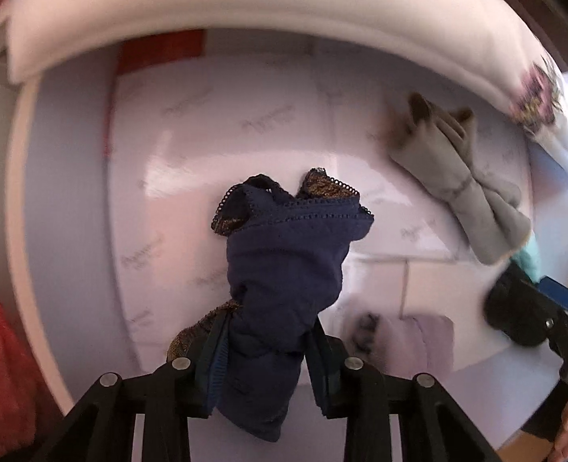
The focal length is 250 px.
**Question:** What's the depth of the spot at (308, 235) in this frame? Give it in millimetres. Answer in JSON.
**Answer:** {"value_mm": 84}

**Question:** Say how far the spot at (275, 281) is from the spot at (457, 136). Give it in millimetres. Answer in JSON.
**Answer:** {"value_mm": 157}

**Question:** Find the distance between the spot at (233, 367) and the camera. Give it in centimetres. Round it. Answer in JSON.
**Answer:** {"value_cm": 9}

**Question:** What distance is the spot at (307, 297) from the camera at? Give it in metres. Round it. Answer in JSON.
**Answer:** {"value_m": 0.09}

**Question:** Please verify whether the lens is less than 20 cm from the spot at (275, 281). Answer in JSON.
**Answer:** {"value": true}

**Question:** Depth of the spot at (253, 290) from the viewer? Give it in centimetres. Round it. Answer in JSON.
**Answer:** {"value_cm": 9}

